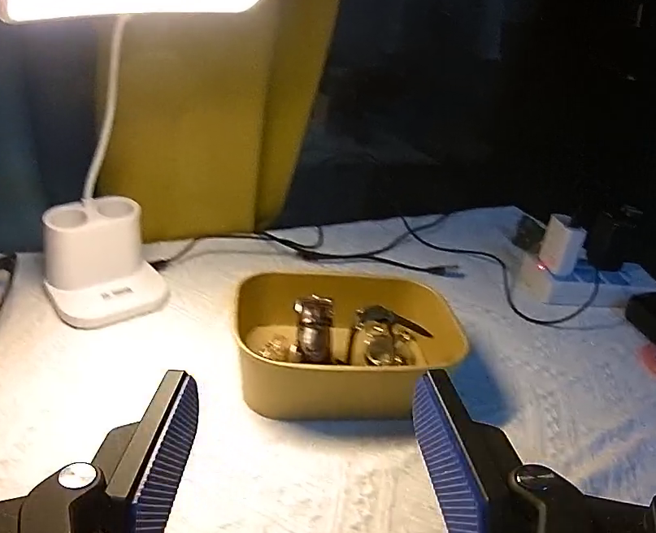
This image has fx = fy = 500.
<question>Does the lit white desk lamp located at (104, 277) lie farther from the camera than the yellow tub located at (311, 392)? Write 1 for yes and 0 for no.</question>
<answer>1</answer>
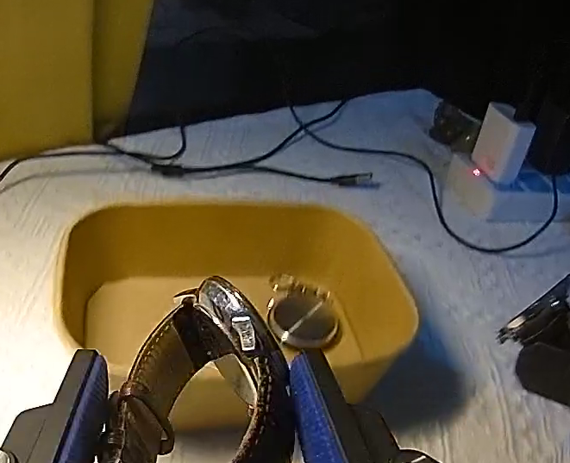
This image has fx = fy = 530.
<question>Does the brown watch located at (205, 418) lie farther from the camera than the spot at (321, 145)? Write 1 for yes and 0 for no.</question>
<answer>0</answer>
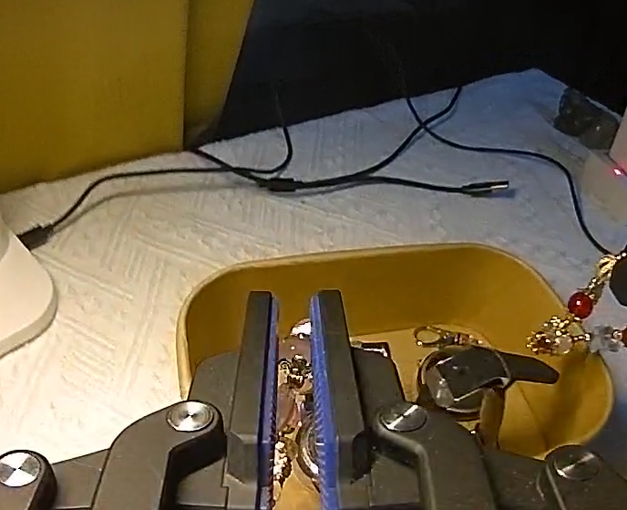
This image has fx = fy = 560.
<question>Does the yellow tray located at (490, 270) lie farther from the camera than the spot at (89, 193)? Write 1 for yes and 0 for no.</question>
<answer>0</answer>
